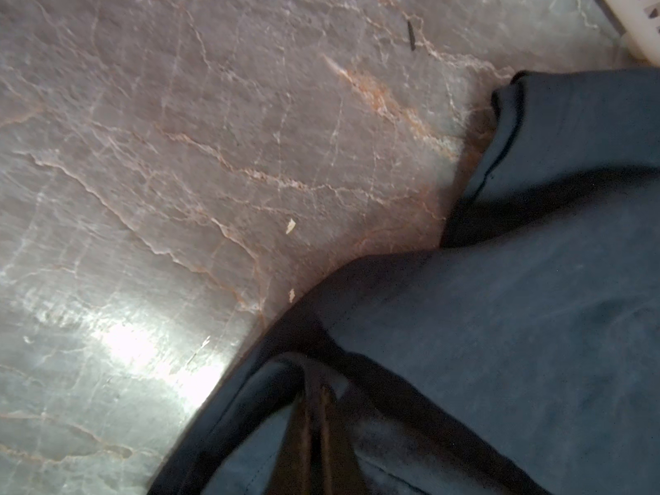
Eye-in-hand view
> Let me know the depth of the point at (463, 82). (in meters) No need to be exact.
0.13
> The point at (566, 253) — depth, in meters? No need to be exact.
0.12
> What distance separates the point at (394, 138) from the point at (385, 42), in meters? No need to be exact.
0.04
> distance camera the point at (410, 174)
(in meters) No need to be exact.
0.13
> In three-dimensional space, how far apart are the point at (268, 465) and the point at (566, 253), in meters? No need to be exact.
0.15
